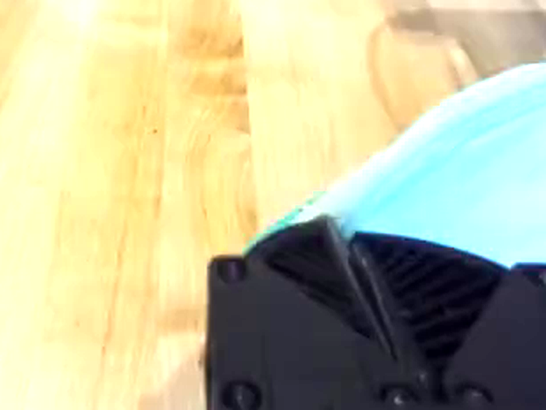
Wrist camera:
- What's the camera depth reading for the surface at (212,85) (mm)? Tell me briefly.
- I'd say 360 mm.
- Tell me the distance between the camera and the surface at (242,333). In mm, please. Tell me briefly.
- It's about 122 mm away.
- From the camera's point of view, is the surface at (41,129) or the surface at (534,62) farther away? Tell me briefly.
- The surface at (534,62), it's more distant.
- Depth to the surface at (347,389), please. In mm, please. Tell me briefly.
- It's roughly 110 mm from the lens.
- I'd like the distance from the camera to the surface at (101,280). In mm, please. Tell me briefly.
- I'd say 265 mm.
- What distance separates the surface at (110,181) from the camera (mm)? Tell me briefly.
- 299 mm, roughly.
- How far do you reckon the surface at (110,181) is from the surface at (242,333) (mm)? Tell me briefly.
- Around 194 mm, point to point.
